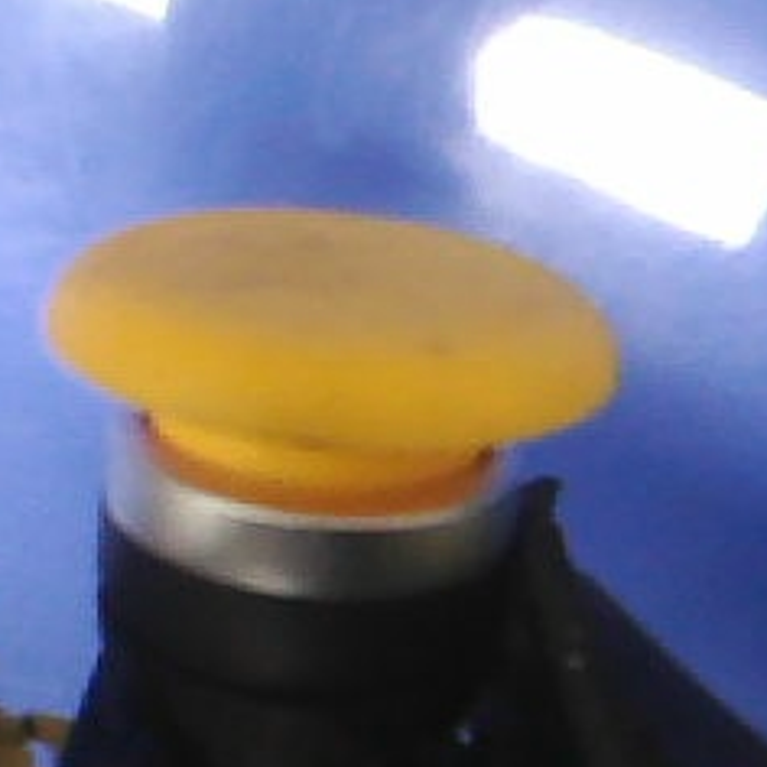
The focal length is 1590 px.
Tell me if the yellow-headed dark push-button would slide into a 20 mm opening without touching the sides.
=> nope
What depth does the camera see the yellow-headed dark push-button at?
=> From where the picture was taken, the yellow-headed dark push-button is about 102 mm away.
